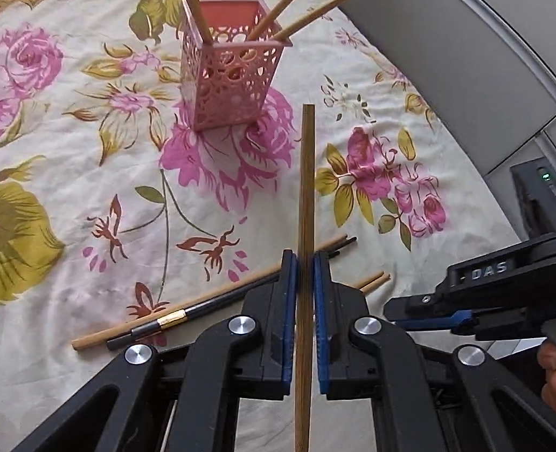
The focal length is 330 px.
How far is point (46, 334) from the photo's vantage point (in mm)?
187

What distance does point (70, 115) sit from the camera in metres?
0.26

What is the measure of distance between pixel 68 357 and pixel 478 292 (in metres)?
0.27

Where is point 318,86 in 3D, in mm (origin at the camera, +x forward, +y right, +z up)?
(370, 47, 166)

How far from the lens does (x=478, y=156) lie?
0.74 m

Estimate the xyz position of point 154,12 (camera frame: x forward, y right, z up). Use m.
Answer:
(0.348, -0.170, 0.270)

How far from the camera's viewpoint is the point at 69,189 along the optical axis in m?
0.24

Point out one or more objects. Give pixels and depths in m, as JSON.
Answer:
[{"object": "holder", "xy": [230, 69], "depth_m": 0.242}]

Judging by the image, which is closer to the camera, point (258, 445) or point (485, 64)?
point (258, 445)

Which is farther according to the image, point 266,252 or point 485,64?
point 485,64

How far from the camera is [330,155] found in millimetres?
328

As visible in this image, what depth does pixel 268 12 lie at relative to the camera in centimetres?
24.9

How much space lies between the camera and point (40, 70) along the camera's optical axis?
266mm

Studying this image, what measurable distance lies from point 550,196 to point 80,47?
0.46 m

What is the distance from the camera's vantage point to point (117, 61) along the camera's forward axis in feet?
0.99

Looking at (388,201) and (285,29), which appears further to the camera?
(388,201)

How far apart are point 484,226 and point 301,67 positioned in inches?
11.70

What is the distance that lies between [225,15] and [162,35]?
131 mm
